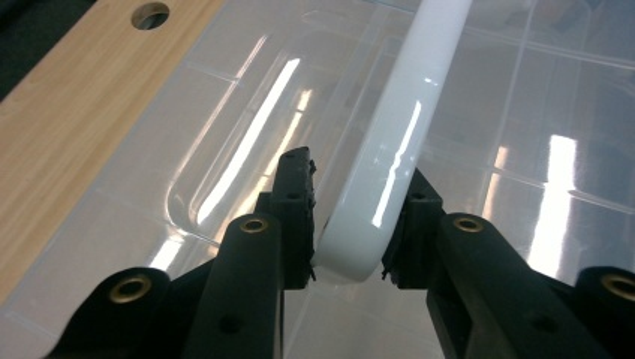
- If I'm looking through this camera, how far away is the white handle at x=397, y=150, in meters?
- 0.087 m.
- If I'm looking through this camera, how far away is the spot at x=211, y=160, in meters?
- 0.323 m.
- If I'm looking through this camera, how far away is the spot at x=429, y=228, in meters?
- 0.083 m.
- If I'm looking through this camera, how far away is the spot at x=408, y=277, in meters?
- 0.087 m.
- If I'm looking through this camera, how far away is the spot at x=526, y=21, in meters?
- 0.367 m.
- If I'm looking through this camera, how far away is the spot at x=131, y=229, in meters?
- 0.301 m.
